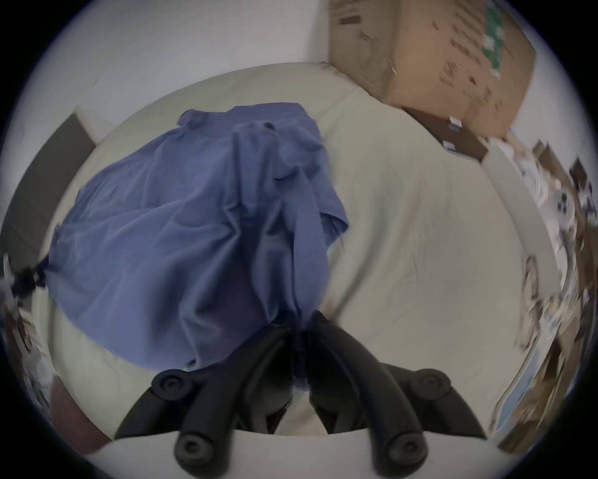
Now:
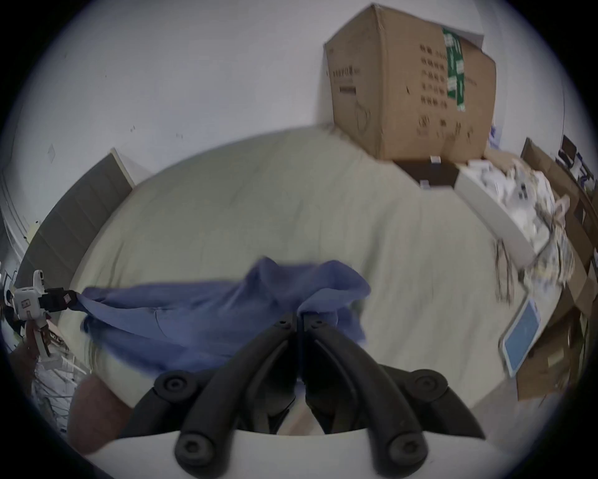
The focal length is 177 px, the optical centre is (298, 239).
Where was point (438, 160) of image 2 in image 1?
[459, 124]
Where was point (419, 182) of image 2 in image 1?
[440, 141]
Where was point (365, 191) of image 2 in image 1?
[364, 134]
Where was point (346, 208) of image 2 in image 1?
[329, 156]
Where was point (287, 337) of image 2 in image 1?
on the gripper
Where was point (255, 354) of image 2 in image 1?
on the gripper
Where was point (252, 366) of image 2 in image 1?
on the gripper
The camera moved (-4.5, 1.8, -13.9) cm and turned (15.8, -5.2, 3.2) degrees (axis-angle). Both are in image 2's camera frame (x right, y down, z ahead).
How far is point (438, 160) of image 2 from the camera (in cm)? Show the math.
Match in image 1: (459, 124)
Lens distortion: too large to triangulate
Depth by eye: about 44.5 cm
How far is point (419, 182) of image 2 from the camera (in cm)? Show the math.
Match in image 1: (440, 141)
Lens distortion: too large to triangulate
Depth by eye: about 36.9 cm
